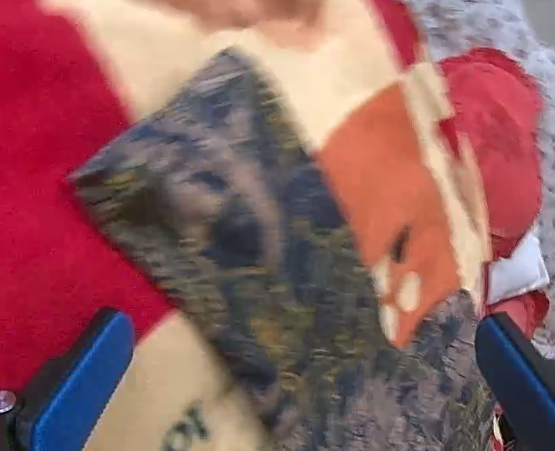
- From the camera, how far is the sleeve at [239, 219]? Reply in plain English.
- 160mm from the camera.
- Work out whether pixel [218, 378] or pixel [370, 437] is the more distant one. Reply in plain English.
- Pixel [370, 437] is deeper.
- Work out how far pixel [185, 69] is from the camera's viewpoint. Reply in plain English.
- The depth is 164mm.
- Distance of pixel [207, 84] from the lens? Reply in plain English.
- 161mm from the camera.
